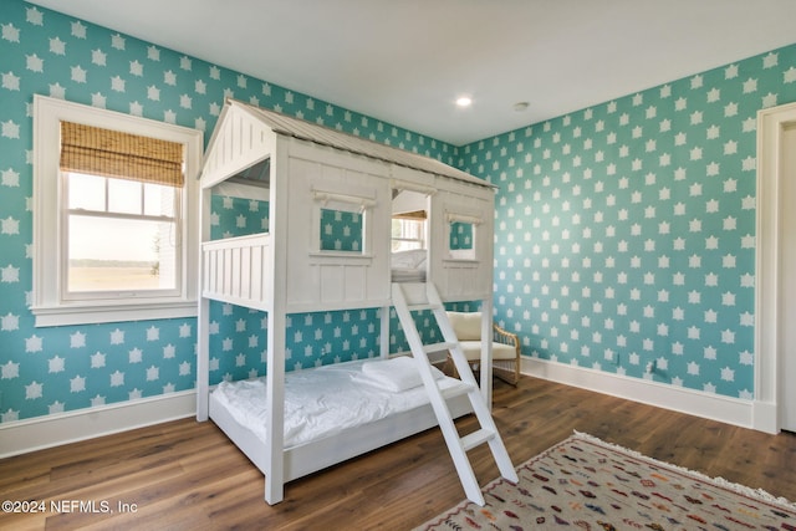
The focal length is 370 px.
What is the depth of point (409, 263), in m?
2.615
